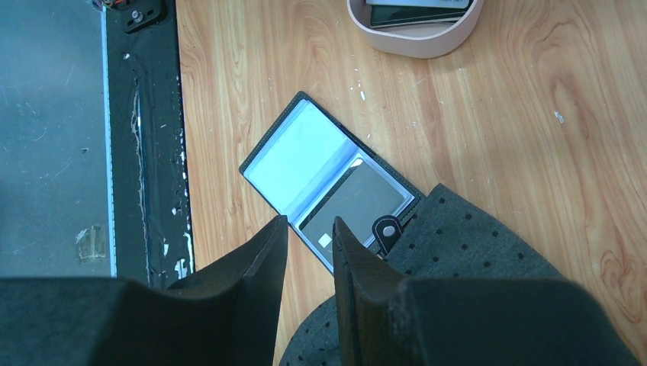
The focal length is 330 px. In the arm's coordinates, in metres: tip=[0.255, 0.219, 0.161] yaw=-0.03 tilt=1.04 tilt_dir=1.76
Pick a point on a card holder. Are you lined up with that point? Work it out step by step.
Card holder: pixel (322, 178)
Where the gripper would land if lowered vertically: (371, 224)
Error right in the image ≈ -0.044 m
Error up in the image ≈ 0.042 m
Image right, in the arm's axes = (cos(yaw), sin(yaw)) = (cos(-0.03), sin(-0.03)) = (1.000, -0.030)
Image up, in the arm's axes = (-sin(yaw), cos(yaw)) = (0.030, 1.000)
Move = error right × image right + error up × image up = -0.044 × (1.000, -0.030) + 0.042 × (0.030, 1.000) = (-0.043, 0.043) m
Target = tip + move = (0.255, 0.219) + (-0.043, 0.043) = (0.212, 0.262) m
Length of the move = √((-0.043)² + 0.043²) = 0.061 m
Lined up (within 0.02 m)? 0.061 ≥ 0.02, so no
